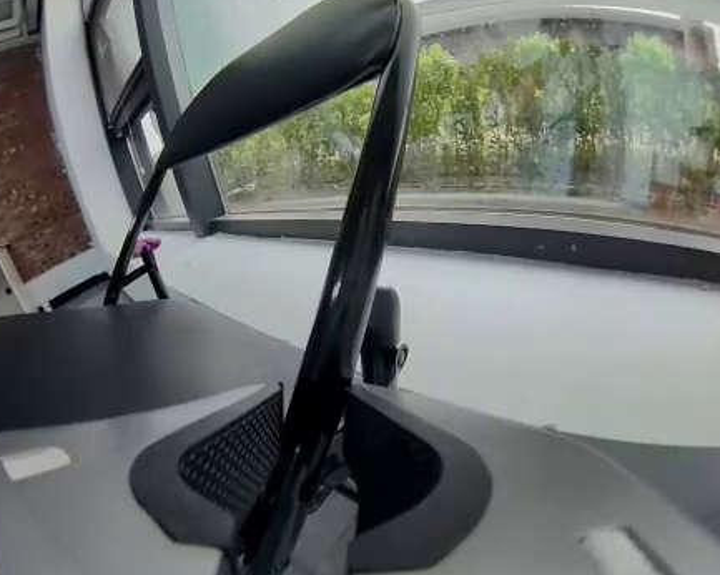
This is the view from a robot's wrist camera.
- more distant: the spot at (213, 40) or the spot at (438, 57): The spot at (213, 40)
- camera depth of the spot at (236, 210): 0.761 m
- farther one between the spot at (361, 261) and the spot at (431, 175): The spot at (431, 175)
